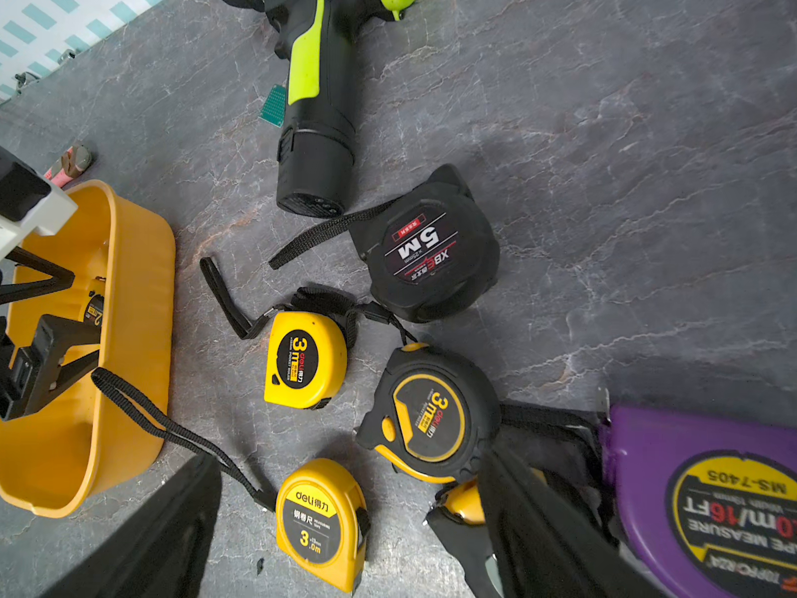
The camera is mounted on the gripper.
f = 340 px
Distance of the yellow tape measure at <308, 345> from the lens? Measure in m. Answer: 0.214 m
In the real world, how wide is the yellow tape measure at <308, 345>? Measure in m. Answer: 0.055 m
